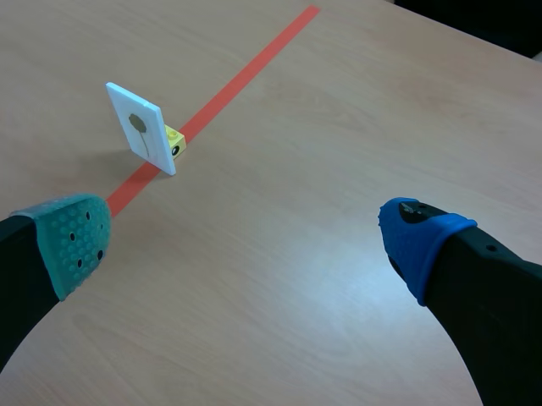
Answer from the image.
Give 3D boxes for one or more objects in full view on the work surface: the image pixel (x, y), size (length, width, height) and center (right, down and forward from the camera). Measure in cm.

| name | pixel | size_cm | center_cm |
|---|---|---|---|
| white square tile | [141, 121] | [5.5, 1.0, 9.3] | [-11.8, -6.2, 31.0] |

